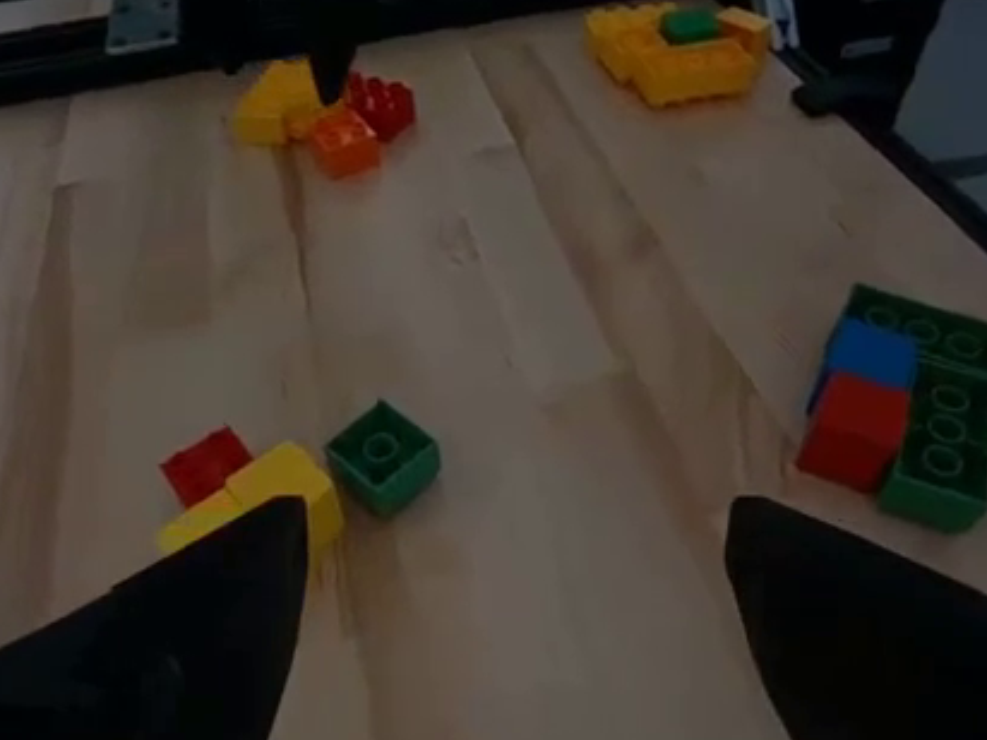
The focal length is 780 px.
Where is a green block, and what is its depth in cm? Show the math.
Location: (383, 452)
Edge pixels: (351, 425), (419, 493)
Size in pixels = sqrt((419 - 351)**2 + (493 - 425)**2) = 96 px
Real size ~ 3.8 cm
Distance = focal length * real size / size in pixels = 780 * 3.8 / 96 = 30.9 cm
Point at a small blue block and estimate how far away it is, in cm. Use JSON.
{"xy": [872, 351], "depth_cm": 30.7}
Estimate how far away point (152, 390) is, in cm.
35.9
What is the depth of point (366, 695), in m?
0.26
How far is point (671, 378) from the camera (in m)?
0.34
